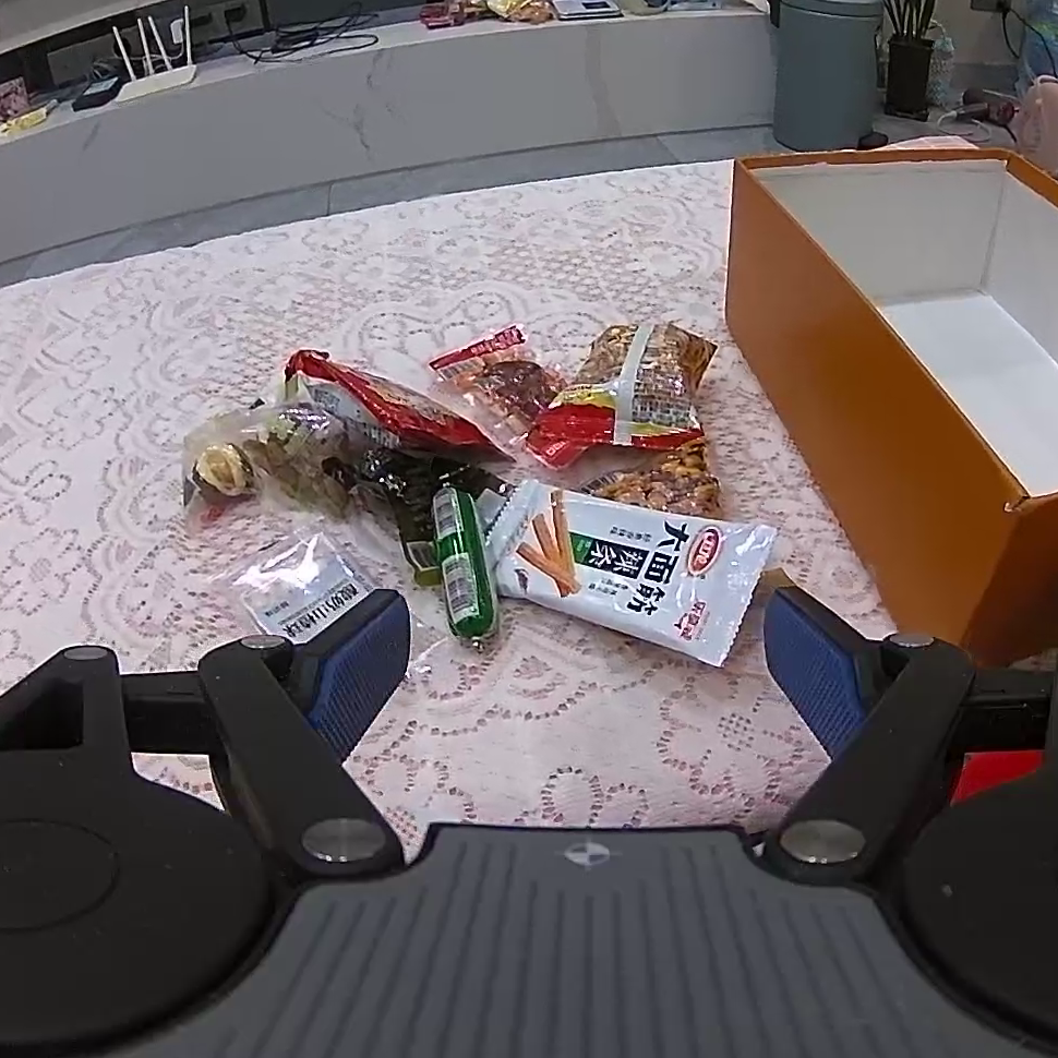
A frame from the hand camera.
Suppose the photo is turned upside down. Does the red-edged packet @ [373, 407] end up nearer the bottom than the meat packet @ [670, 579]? yes
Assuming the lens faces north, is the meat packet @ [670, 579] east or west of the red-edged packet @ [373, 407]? east
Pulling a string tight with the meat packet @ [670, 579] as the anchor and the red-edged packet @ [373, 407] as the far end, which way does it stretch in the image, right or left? left
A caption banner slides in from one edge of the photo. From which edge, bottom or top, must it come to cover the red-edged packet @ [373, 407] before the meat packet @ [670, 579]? top
